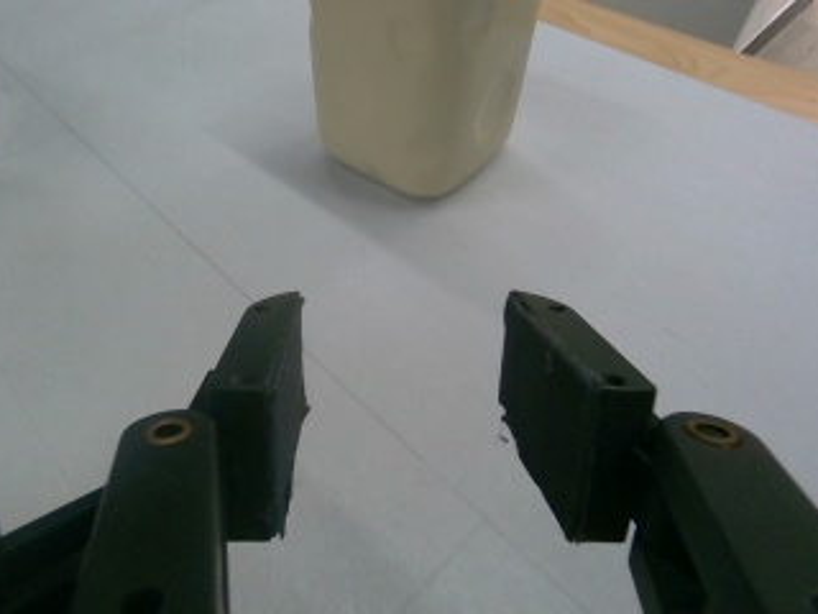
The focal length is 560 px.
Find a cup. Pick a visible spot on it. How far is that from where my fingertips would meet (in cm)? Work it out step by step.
Where the fingertips would meet: pixel (398, 338), depth ≈ 11.2 cm
Cup: pixel (423, 88), depth ≈ 21.7 cm
Ahead = object depth - fingertip depth = 21.7 - 11.2 = 10.5 cm
Right of the fingertips ≈ 1.8 cm
Down from the fingertips ≈ -9.2 cm
Straight-line distance = √(ahead² + right² + down²) = √(10.5² + 1.8² + (-9.2)²) = 14.1 cm
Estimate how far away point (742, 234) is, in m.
0.25
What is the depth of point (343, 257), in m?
0.25
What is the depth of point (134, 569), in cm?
5.0
